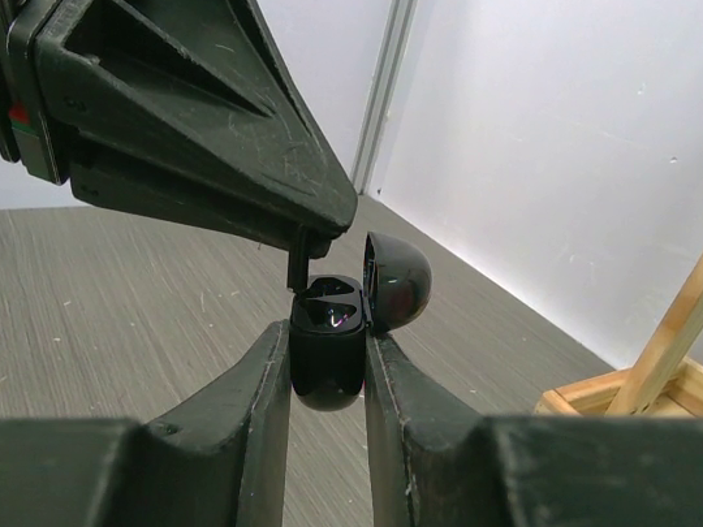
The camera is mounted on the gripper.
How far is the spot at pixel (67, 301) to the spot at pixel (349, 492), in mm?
325
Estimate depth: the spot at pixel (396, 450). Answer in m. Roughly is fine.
0.07
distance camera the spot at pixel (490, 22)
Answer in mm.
738
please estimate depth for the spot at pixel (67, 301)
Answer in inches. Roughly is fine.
19
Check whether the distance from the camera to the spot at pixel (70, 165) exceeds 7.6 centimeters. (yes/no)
Yes
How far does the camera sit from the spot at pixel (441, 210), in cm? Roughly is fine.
84
